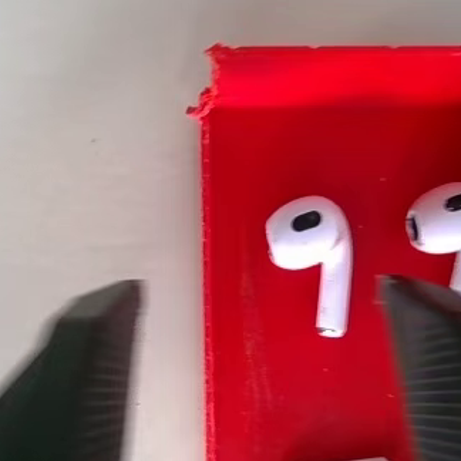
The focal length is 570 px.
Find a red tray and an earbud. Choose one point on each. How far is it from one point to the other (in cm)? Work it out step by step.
Red tray: pixel (364, 128), depth ≈ 14.6 cm
Earbud: pixel (308, 232), depth ≈ 13.4 cm
Gap in the image plane ≈ 3.2 cm
Depth gap = 14.6 - 13.4 = 1.2 cm
Total distance = sqrt(gap in the image plane^2 + depth gap^2) = sqrt(3.2^2 + 1.2^2) = 3.4 cm
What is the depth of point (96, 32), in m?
0.152
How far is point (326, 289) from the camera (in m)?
0.143
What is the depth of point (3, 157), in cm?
15.3
